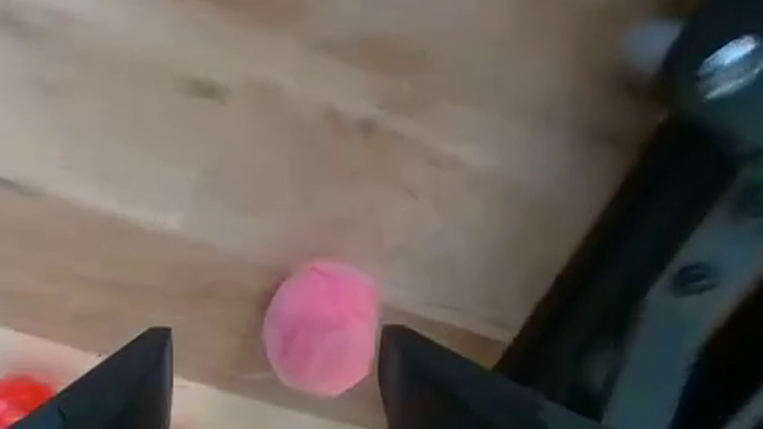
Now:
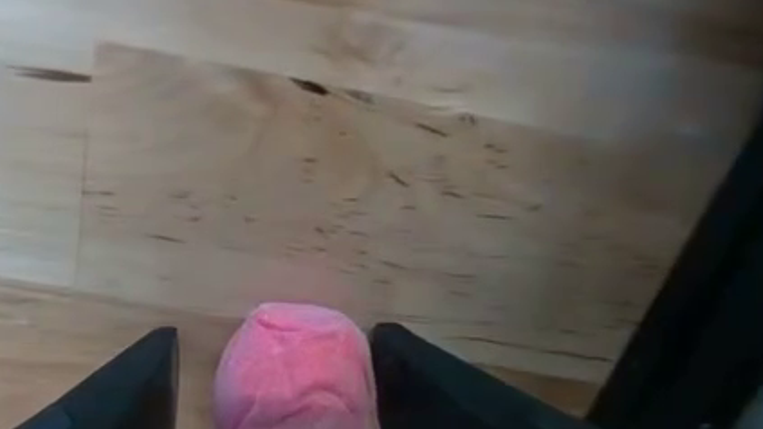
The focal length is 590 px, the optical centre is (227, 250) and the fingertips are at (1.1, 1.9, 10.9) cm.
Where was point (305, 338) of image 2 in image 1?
[335, 287]
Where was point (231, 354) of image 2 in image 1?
[284, 292]
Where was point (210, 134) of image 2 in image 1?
[298, 145]
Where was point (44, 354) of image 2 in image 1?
[142, 278]
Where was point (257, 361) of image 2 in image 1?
[302, 299]
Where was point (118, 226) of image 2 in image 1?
[222, 196]
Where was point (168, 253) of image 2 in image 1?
[254, 219]
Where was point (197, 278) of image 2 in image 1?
[268, 238]
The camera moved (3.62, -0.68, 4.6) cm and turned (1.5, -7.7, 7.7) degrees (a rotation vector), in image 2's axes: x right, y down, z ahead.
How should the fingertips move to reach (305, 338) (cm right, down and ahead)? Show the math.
In image 1: (335, 287)
Lens distortion: small
With the camera's turn undone = (335, 287) rotated by (-1.5, 7.7, -7.7) degrees = (425, 283)
Parallax in x = 425 - 305 = 120 px
Pixels from centre = 425 - 227 = 198 px
Depth = (focal length · move right - pixels from centre · move ahead) / parallax = (590 · 3.62 - 198 · 4.6) / 120 = (2135.8 - 910.8) / 120 = 1225 / 120 = 10.2 cm
Right of the camera = (x - centre x) · depth / focal length = (305 - 227) · 10.2 / 590 = 1.3 cm
Down from the camera = (y - centre y) · depth / focal length = (338 - 250) · 10.2 / 590 = 1.5 cm
From the fingertips = (right, down, depth) - fingertips = (1.3, 1.5, 10.2) - (1.1, 1.9, 10.9) = (0.2, -0.4, -0.7) cm
Between the fingers? yes
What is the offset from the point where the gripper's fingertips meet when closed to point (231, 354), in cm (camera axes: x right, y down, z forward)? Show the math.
In image 1: (284, 292)
Lens distortion: small
With the camera's turn undone = (284, 292) rotated by (-1.5, 7.7, -7.7) degrees = (372, 295)
Parallax in x = 372 - 231 = 141 px
Pixels from centre = 372 - 227 = 145 px
Depth = (focal length · move right - pixels from centre · move ahead) / parallax = (590 · 3.62 - 145 · 4.6) / 141 = (2135.8 - 667) / 141 = 1468.8 / 141 = 10.4 cm
Right of the camera = (x - centre x) · depth / focal length = (231 - 227) · 10.4 / 590 = 0.1 cm
Down from the camera = (y - centre y) · depth / focal length = (354 - 250) · 10.4 / 590 = 1.8 cm
From the fingertips = (right, down, depth) - fingertips = (0.1, 1.8, 10.4) - (1.1, 1.9, 10.9) = (-1.0, -0.1, -0.5) cm
Between the fingers? yes
